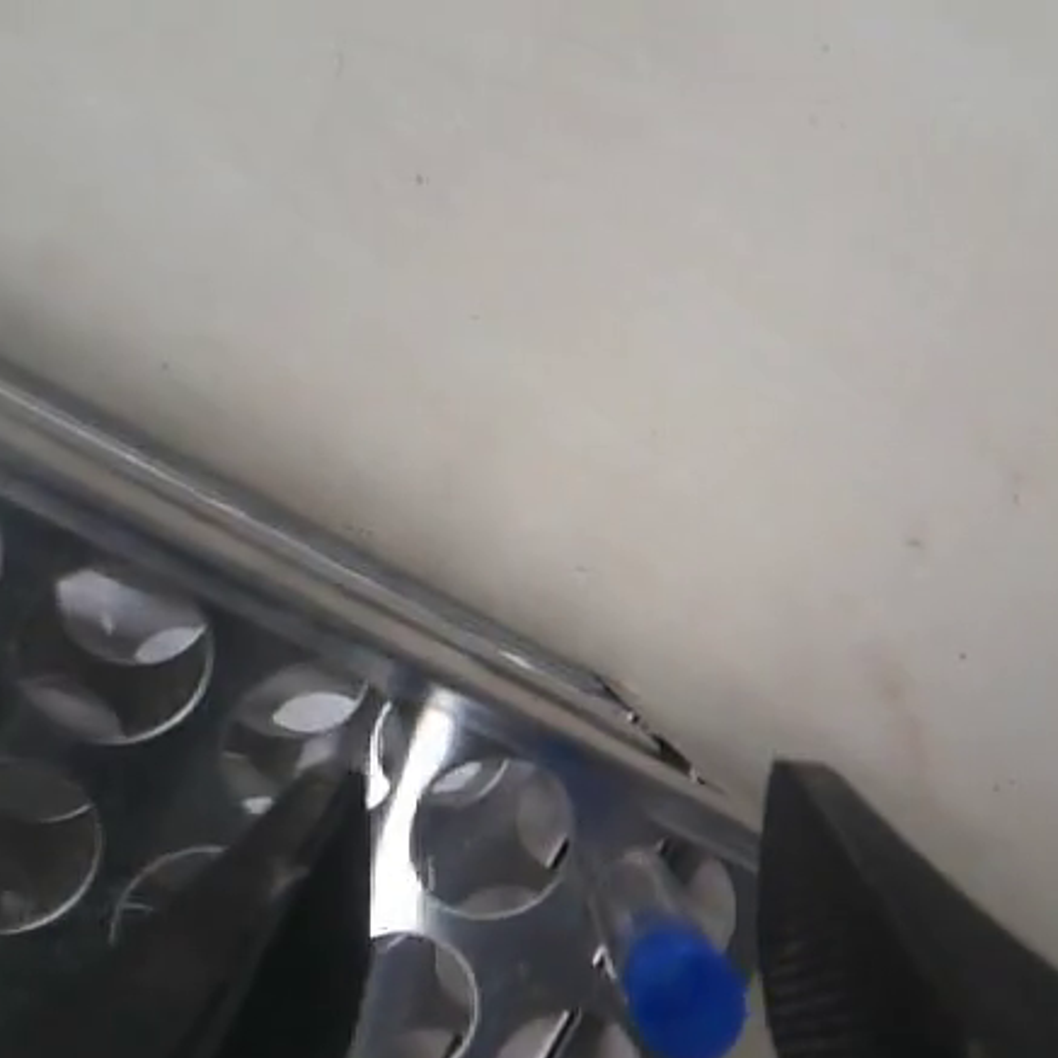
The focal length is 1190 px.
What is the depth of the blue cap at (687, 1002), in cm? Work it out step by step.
True size ~ 1.5 cm
Endpoints: (632, 947), (733, 1048)
Size in the image = sqrt((733 - 632)**2 + (1048 - 947)**2) = 143 px
Depth = focal length * true size / size in the image = 1190 * 1.5 / 143 = 12.5 cm
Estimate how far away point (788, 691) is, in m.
0.261
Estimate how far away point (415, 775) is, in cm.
15.2
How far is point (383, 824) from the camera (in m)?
0.151
